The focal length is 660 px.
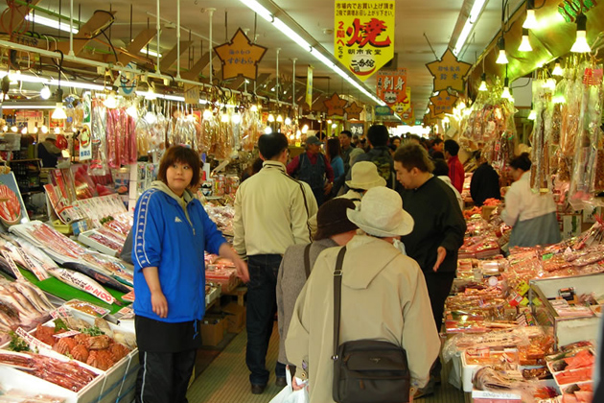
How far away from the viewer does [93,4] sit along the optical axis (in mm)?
11125

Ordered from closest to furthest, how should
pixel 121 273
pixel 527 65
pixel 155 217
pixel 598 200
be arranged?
pixel 155 217
pixel 598 200
pixel 121 273
pixel 527 65

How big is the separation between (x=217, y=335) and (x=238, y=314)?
1.65 ft

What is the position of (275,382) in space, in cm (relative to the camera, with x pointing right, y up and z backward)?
(-21, -146, -532)

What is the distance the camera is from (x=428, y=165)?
15.4 ft

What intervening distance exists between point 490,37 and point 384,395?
12810 millimetres

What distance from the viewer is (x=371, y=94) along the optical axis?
28344 mm

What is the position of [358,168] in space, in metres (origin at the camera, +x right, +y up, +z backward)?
(0.45, 0.27, -5.30)

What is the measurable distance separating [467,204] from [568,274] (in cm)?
726

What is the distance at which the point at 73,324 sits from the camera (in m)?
4.53

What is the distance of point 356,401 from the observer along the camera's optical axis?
279cm

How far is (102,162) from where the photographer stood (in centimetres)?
640

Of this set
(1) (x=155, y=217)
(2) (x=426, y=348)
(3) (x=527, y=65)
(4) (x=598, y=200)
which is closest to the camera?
(2) (x=426, y=348)

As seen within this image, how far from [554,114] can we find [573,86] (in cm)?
55

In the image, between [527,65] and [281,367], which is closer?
[281,367]

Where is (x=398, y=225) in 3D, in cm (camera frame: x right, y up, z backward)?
(43, -11, -297)

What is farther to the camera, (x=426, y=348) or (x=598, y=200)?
(x=598, y=200)

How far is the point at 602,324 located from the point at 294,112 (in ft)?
49.8

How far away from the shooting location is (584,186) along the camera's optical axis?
463 centimetres

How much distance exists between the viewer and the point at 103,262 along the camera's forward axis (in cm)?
600

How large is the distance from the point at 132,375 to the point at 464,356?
219 cm

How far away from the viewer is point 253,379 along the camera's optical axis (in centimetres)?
514

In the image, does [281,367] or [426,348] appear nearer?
[426,348]
